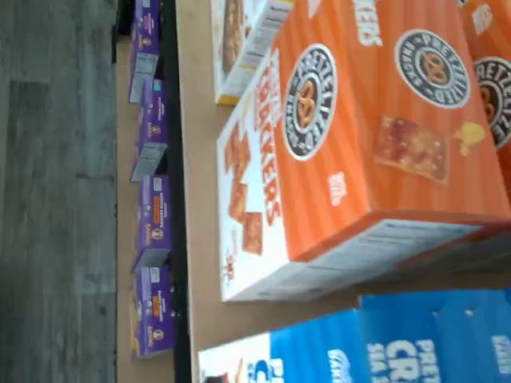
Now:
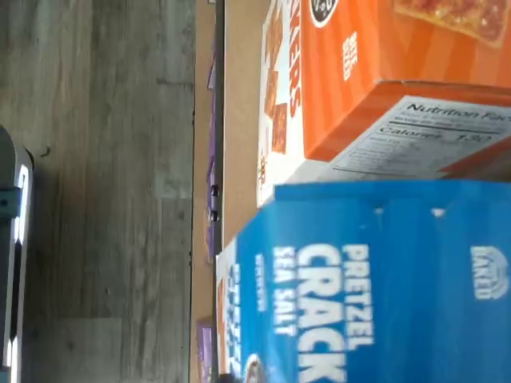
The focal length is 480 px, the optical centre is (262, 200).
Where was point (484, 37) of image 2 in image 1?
[435, 177]
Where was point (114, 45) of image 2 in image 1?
[31, 141]
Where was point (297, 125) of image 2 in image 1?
[277, 232]
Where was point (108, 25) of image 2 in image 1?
[24, 123]
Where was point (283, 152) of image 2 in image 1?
[259, 253]
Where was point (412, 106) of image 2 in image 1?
[387, 225]
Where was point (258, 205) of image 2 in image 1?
[224, 299]
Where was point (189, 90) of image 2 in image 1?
[110, 183]
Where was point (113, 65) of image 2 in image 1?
[29, 162]
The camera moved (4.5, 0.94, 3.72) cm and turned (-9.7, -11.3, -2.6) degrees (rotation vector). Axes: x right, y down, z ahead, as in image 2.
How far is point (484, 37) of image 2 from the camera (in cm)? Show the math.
In image 1: (435, 177)
Lens distortion: small
Corrected for the turn = (435, 177) rotated by (9.7, 11.3, 2.6) degrees = (561, 99)
Shift in x = 561 − 484 = 77 px
Pixels from centre = 561 − 262 = 299 px
Depth = (focal length × move right − pixels from centre × move ahead) ÷ shift = (480 × 4.5 − 299 × 3.72) ÷ 77 = (2160 − 1112.28) ÷ 77 = 1047.72 ÷ 77 = 13.6 cm
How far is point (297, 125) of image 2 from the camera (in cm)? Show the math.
In image 1: (277, 232)
Lens distortion: small
Corrected for the turn = (277, 232) rotated by (9.7, 11.3, 2.6) degrees = (374, 153)
Shift in x = 374 − 297 = 77 px
Pixels from centre = 374 − 262 = 112 px
Depth = (focal length × move right − pixels from centre × move ahead) ÷ shift = (480 × 4.5 − 112 × 3.72) ÷ 77 = (2160 − 416.64) ÷ 77 = 1743.36 ÷ 77 = 22.6 cm
